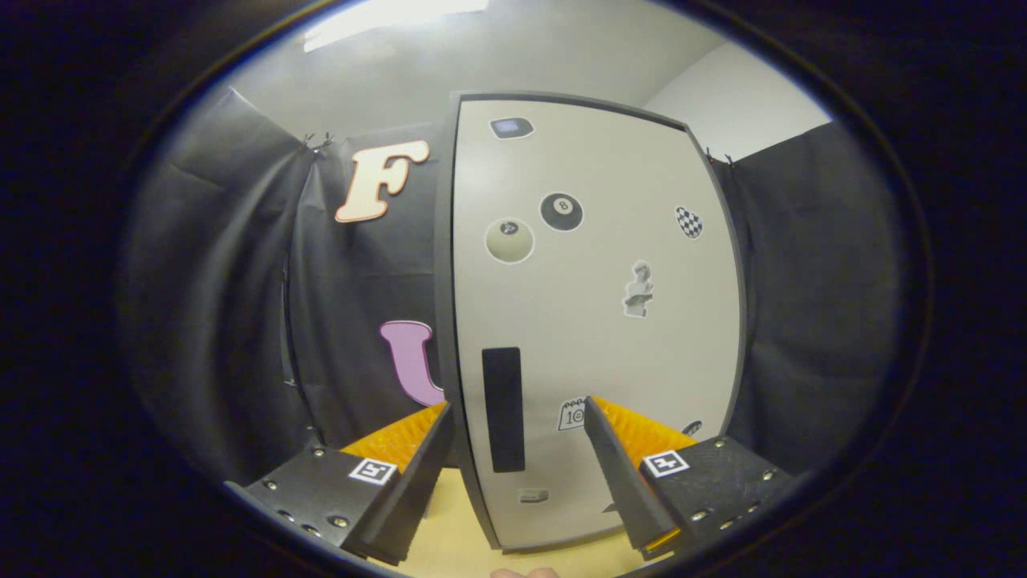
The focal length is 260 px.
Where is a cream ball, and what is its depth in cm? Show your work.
Position in the image: (509, 239)
Edge pixels: (485, 241), (533, 241)
Span in pixels = 533 - 485 = 48 px
Actual span ≈ 4.0 cm
Depth = focal length · actual span / span in pixels = 260 · 4.0 / 48 = 21.7 cm
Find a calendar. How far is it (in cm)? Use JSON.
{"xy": [571, 415], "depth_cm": 20.9}
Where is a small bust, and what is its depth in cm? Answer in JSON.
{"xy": [639, 290], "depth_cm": 22.6}
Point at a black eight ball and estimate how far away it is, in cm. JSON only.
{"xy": [562, 212], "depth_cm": 22.4}
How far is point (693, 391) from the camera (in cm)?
23.0
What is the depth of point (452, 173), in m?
0.213
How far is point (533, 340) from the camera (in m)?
0.210
